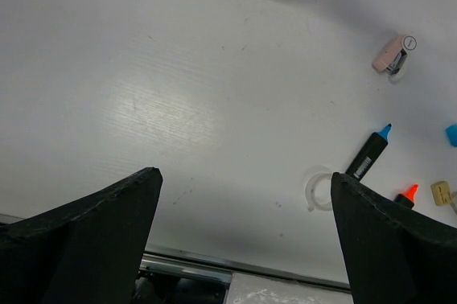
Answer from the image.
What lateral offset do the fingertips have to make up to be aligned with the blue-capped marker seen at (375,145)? right 17.0 cm
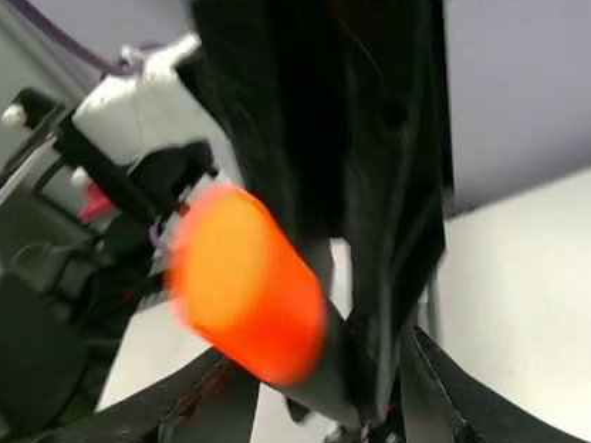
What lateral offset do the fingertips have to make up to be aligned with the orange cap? left 1.0 cm
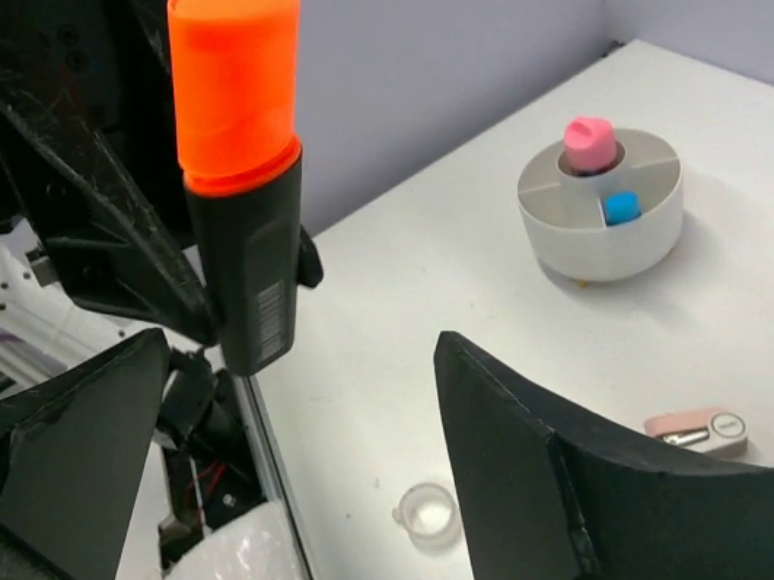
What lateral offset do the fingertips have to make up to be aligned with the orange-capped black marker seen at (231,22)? left 0.9 cm
